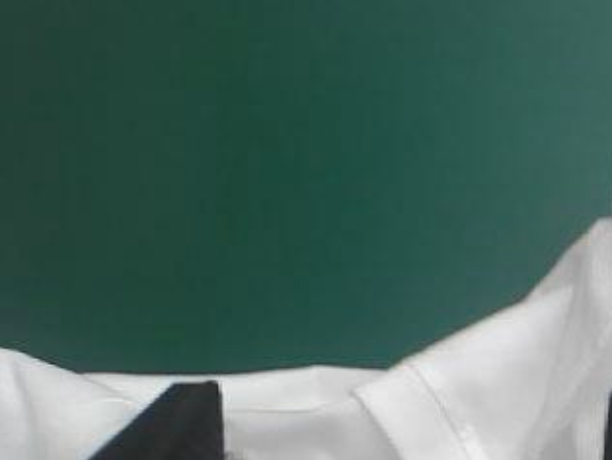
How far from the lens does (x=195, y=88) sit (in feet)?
1.393

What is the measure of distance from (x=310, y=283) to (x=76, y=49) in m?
0.167

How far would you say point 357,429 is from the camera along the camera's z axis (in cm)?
33.3

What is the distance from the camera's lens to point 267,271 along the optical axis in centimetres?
38.6

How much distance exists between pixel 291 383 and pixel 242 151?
10.2 centimetres

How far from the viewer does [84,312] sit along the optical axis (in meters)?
0.409

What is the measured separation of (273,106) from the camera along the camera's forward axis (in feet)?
1.340

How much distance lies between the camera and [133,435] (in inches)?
4.13

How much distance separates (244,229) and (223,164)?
0.031 m

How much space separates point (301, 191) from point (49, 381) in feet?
0.402

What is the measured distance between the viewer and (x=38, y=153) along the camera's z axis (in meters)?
0.443

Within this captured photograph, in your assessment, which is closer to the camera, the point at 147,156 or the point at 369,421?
the point at 369,421

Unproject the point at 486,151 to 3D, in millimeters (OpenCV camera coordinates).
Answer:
(70, -31, 369)

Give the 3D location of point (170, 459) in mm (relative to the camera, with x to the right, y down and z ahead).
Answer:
(-13, 23, 100)

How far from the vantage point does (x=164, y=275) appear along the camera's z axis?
0.402 metres

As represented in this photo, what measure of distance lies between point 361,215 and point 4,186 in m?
0.167

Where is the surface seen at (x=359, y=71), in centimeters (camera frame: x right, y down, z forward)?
(2.2, -6.6, 39.9)

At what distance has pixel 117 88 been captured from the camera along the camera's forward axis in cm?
43.9

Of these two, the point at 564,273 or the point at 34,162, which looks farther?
the point at 34,162

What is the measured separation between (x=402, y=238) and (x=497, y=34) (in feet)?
0.305

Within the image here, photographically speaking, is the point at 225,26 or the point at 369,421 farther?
the point at 225,26
